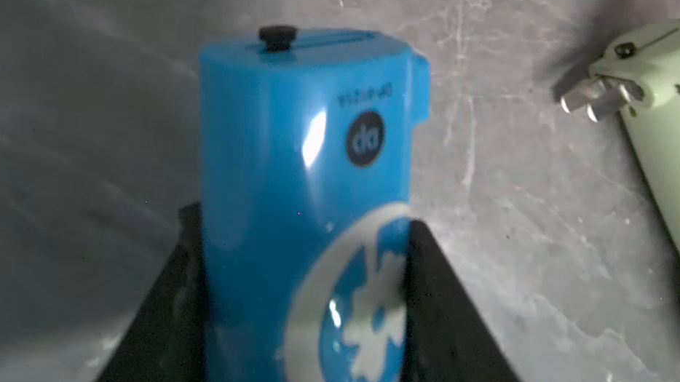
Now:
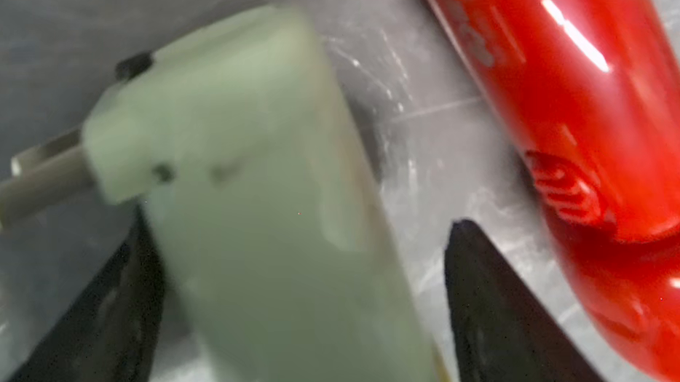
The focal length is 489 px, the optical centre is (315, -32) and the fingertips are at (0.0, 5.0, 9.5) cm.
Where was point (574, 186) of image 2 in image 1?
out of view
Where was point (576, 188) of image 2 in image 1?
out of view
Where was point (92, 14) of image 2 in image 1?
[575, 19]
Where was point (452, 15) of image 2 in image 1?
out of view
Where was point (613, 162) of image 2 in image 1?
out of view
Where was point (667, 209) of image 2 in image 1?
out of view
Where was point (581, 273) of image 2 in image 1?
out of view
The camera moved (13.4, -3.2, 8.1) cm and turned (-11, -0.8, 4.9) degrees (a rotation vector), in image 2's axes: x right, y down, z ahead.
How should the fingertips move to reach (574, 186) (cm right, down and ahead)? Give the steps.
Same point in image 1: out of view, so can't triangulate
Depth by eye ≈ 9.2 cm
Right of the camera ≈ 4.9 cm
Down from the camera ≈ 3.8 cm
Offset = (right, down, depth) - fingertips = (4.9, 3.8, 9.2) - (0.0, 5.0, 9.5) = (4.9, -1.2, -0.3) cm
If I closed now, would that point be between the fingertips? maybe
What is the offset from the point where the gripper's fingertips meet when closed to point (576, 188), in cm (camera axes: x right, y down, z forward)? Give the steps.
Same point in image 1: out of view, so can't triangulate
Depth by eye ≈ 9.1 cm
Right of the camera ≈ 4.9 cm
Down from the camera ≈ 3.8 cm
Offset = (right, down, depth) - fingertips = (4.9, 3.8, 9.1) - (0.0, 5.0, 9.5) = (4.9, -1.2, -0.4) cm
If I closed now, would that point be between the fingertips? maybe
